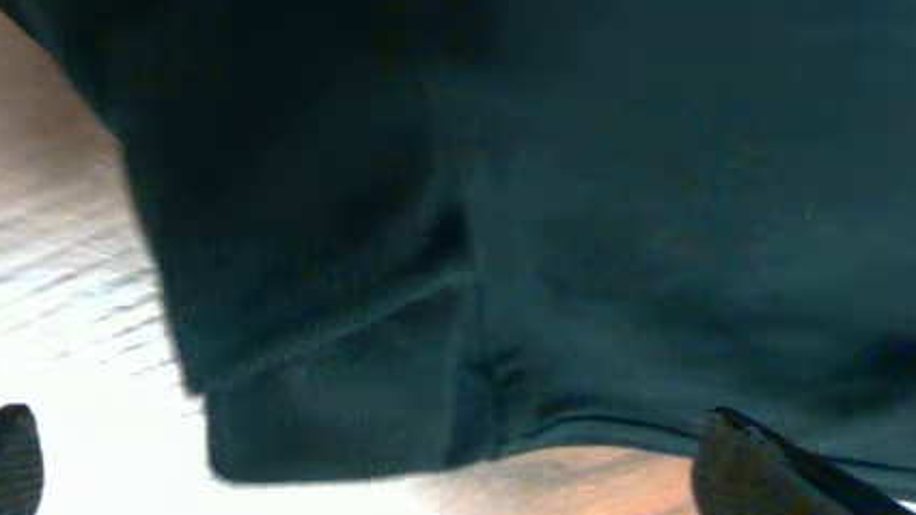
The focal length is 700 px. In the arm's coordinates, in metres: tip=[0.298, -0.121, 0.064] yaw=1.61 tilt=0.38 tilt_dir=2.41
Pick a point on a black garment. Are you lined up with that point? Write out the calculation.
Black garment: pixel (593, 154)
Going straight down, the gripper lands at: (286, 315)
Offset right in the picture ≈ 0.074 m
Offset up in the picture ≈ 0.035 m
Picture right, in the arm's axes = (cos(yaw), sin(yaw)) = (cos(1.61), sin(1.61)) = (-0.039, 0.999)
Picture up, in the arm's axes = (-sin(yaw), cos(yaw)) = (-0.999, -0.039)
Move = offset right × picture right + offset up × picture up = 0.074 × (-0.039, 0.999) + 0.035 × (-0.999, -0.039) = (-0.038, 0.073) m
Target = tip + move = (0.298, -0.121) + (-0.038, 0.073) = (0.260, -0.048) m
Distance to move = √((-0.038)² + 0.073²) = 0.082 m
Lined up (within 0.02 m)? 0.082 ≥ 0.02, so no
